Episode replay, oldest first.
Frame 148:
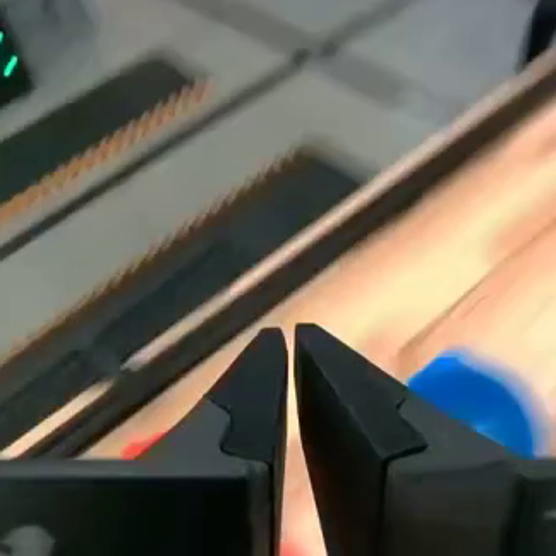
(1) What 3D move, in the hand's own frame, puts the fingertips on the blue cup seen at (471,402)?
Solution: Roughly 0.140 metres to the right, 0.155 metres down and 0.204 metres forward.
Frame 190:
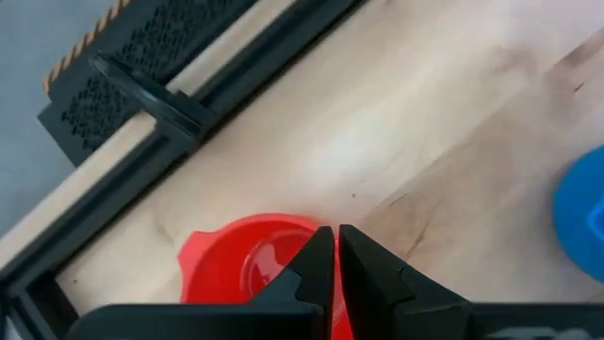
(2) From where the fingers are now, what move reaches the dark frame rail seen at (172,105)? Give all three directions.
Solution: 0.080 metres to the left, 0.036 metres up and 0.077 metres forward from the fingertips.
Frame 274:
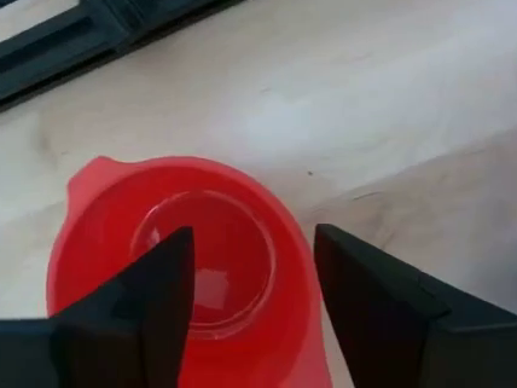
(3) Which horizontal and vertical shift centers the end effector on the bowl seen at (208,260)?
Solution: Move the gripper 0.014 metres to the left and 0.034 metres down.
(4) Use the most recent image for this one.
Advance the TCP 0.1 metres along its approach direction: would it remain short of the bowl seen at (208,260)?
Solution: No
